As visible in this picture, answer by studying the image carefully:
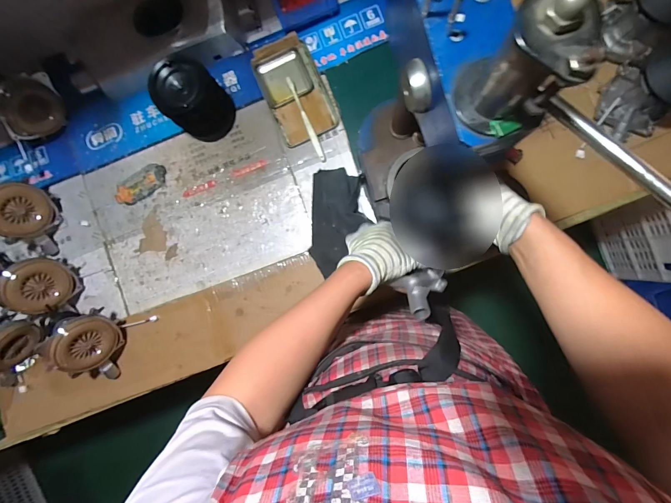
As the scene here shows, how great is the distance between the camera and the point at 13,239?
641mm

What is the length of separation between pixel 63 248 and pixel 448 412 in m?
0.810

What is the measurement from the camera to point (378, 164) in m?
0.604

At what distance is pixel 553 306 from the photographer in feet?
1.045

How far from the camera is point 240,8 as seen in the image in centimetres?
63.9

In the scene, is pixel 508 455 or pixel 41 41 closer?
pixel 508 455

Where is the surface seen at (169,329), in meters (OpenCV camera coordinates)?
(-0.334, 0.158, 0.660)

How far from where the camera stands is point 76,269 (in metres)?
0.679

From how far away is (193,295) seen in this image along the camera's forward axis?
66.4 centimetres

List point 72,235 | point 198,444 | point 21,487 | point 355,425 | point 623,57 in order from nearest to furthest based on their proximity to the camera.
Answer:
point 355,425, point 198,444, point 623,57, point 72,235, point 21,487

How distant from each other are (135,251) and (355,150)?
1.635 feet

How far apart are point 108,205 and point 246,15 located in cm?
47.6

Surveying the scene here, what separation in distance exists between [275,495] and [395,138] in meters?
0.555

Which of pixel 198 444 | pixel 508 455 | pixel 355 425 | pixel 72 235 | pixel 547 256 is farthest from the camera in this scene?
pixel 72 235

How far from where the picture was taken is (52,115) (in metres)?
0.648

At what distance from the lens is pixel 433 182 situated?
1.824 feet

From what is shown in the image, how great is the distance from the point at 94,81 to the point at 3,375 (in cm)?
60.9

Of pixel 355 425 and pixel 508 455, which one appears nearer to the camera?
pixel 508 455

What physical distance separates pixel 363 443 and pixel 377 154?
1.668ft

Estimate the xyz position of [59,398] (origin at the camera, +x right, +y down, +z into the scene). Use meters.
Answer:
(-0.592, 0.316, 0.703)

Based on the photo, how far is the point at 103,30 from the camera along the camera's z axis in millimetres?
585

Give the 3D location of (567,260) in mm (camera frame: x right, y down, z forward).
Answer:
(217, 9, 307)

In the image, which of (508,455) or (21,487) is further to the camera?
(21,487)
